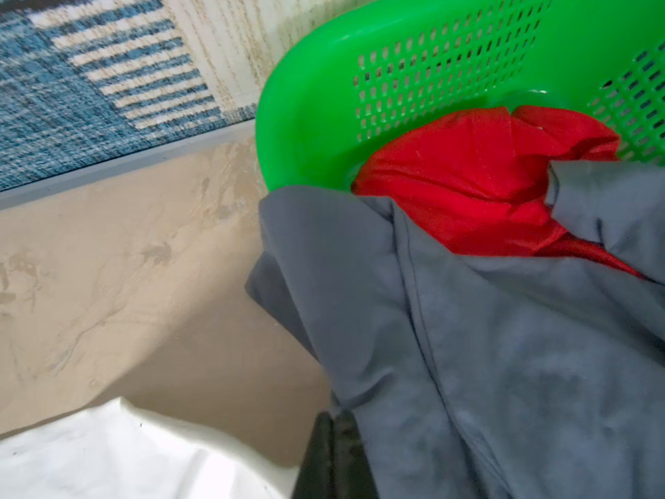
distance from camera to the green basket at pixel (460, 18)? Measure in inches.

7.8 inches

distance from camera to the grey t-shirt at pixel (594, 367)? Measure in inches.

6.5 inches

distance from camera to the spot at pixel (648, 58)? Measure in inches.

8.6 inches

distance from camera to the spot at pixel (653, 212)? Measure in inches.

7.8 inches

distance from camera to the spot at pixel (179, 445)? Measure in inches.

9.3 inches

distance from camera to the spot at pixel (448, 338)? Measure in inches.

6.7 inches

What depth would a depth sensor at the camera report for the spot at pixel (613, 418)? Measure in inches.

6.3 inches

